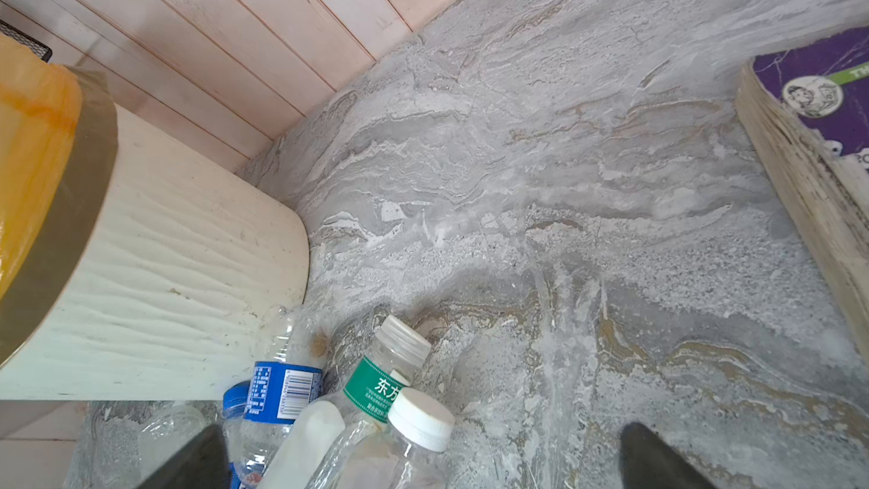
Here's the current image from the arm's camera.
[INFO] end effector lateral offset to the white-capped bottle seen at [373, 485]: 2.5 centimeters to the left
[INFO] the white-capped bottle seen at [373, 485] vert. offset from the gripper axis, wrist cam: 13.7 centimeters down
